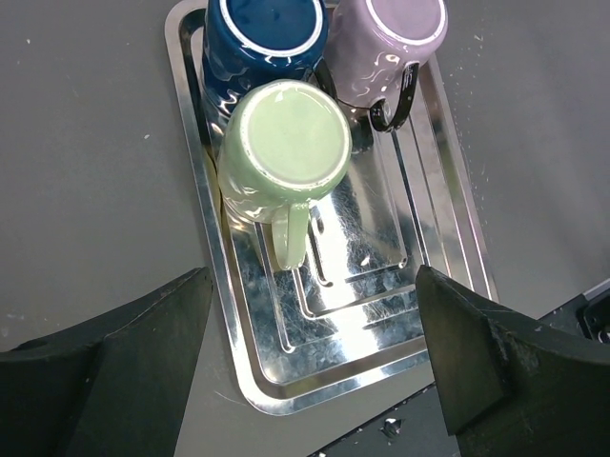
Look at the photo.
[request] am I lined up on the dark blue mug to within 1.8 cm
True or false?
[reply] False.
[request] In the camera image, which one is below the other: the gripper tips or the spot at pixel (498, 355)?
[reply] The spot at pixel (498, 355).
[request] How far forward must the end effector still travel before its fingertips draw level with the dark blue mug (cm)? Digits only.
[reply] 16.5
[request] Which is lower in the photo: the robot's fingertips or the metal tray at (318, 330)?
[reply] The metal tray at (318, 330).
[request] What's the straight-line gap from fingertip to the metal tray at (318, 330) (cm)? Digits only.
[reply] 17.8
